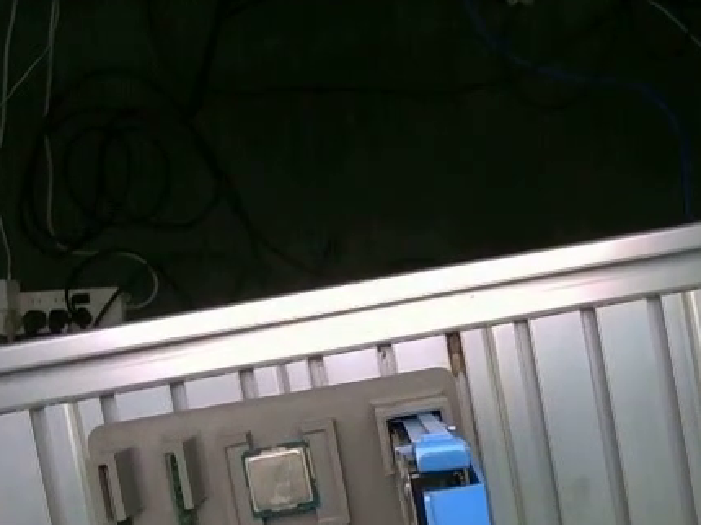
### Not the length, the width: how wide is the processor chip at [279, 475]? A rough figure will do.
The real width of the processor chip at [279, 475] is roughly 3 centimetres.

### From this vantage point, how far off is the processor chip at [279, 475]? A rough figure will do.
The distance from the camera to the processor chip at [279, 475] is 35 centimetres.

